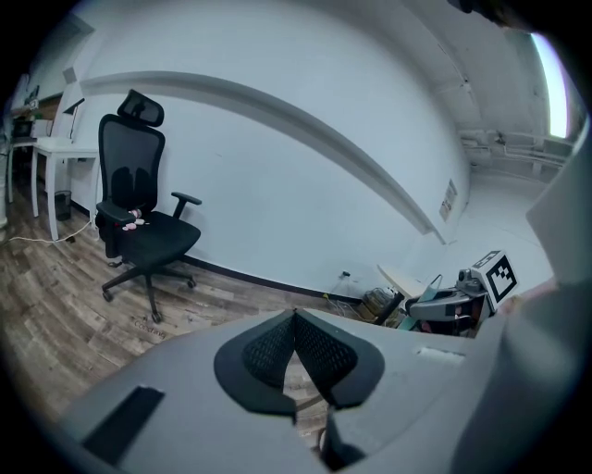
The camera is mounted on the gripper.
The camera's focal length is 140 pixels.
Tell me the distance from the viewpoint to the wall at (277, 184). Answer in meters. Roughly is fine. 1.06 m
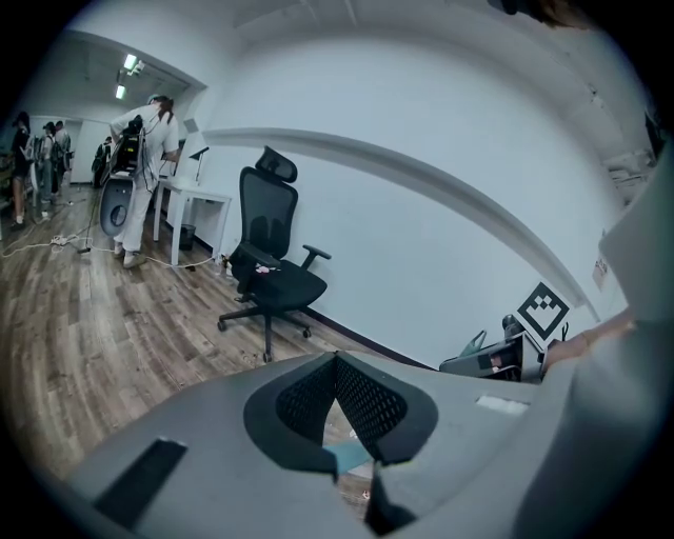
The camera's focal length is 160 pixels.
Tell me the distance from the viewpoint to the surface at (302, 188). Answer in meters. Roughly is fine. 1.26 m
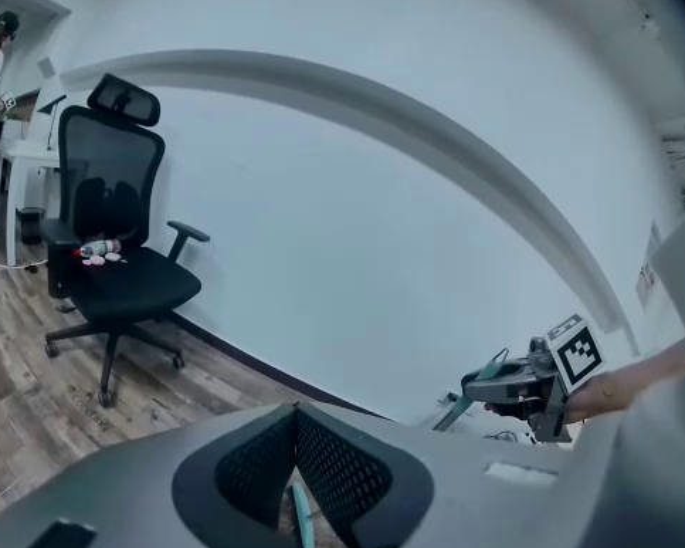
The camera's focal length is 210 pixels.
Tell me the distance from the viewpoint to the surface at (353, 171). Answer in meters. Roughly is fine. 0.91 m
